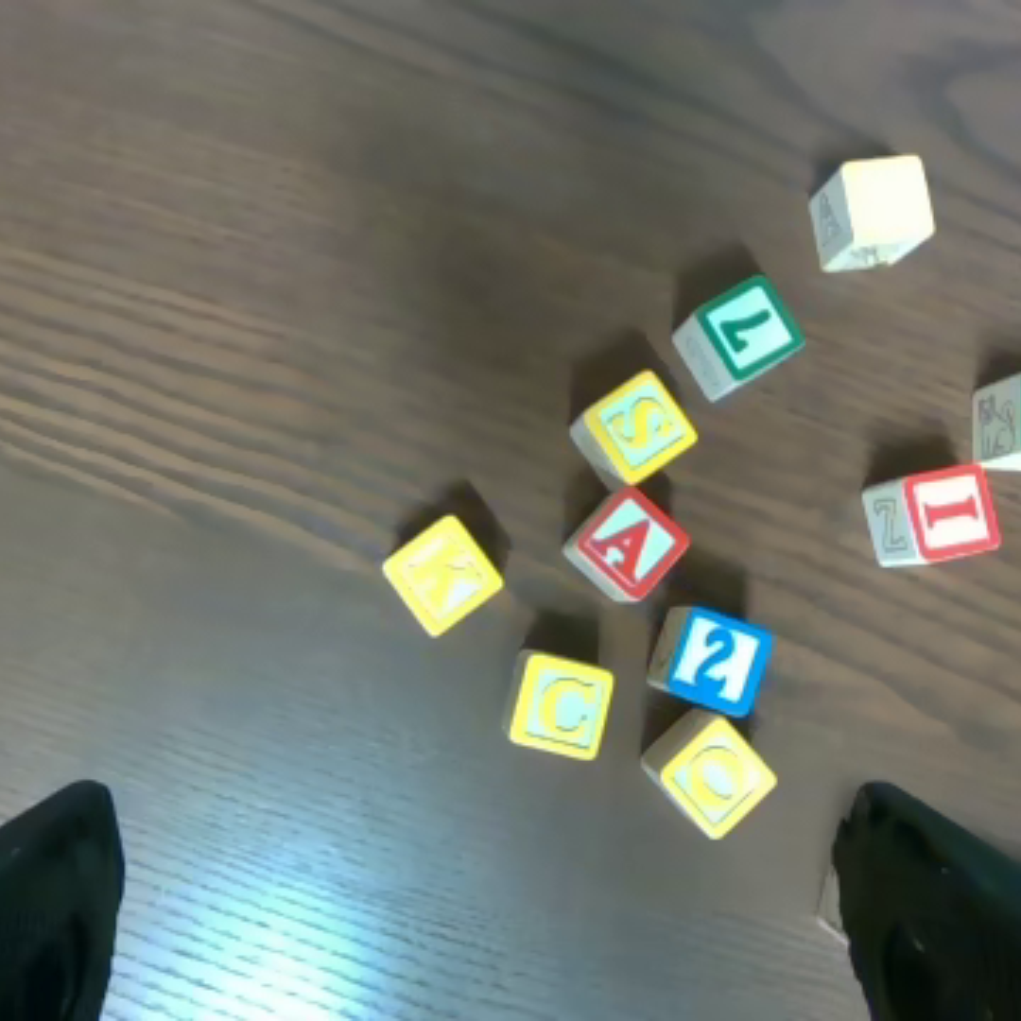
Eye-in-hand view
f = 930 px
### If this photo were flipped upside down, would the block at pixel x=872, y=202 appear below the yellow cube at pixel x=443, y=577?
yes

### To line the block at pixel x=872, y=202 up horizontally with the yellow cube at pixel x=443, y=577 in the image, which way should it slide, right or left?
left

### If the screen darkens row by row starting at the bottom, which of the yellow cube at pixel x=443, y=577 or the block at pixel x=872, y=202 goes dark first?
the yellow cube

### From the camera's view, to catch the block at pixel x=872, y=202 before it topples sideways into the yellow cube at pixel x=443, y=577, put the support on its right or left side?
left

